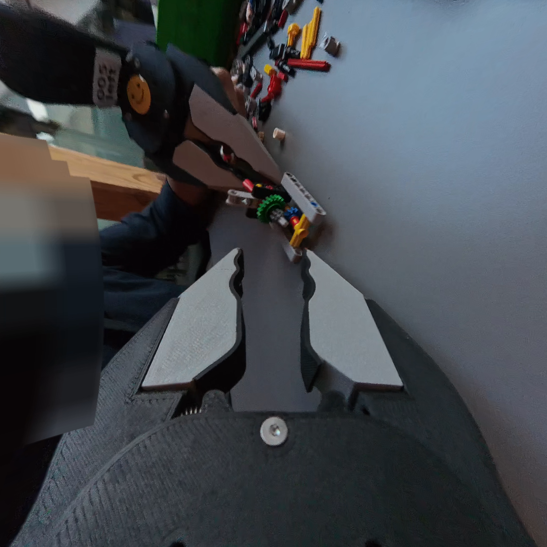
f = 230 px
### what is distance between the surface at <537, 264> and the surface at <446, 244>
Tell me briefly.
1.0 inches or so.

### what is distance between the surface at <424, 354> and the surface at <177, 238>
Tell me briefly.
16.7 inches or so.

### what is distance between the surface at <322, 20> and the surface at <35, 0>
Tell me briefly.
261.4 inches or so.

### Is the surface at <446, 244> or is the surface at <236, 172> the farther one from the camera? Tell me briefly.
The surface at <236, 172>, by depth.

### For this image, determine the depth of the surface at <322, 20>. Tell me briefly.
About 6.4 inches.

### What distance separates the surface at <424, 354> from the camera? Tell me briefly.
Approximately 2.8 inches.

